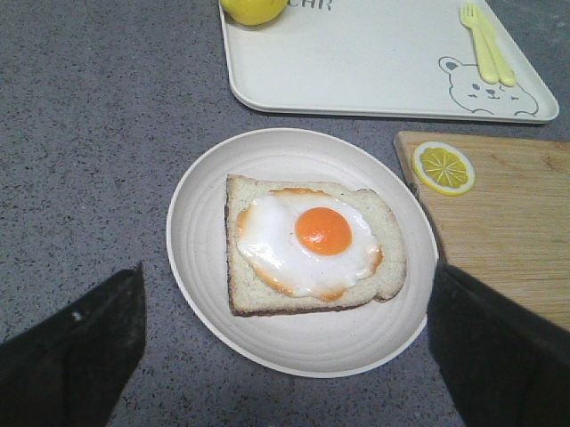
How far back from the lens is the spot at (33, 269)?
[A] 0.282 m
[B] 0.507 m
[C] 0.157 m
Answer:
A
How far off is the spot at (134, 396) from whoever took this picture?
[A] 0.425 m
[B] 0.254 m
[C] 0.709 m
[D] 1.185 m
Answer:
B
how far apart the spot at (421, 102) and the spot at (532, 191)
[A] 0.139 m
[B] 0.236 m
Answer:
A
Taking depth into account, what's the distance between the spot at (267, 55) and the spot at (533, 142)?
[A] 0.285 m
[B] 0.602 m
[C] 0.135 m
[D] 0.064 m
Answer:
A
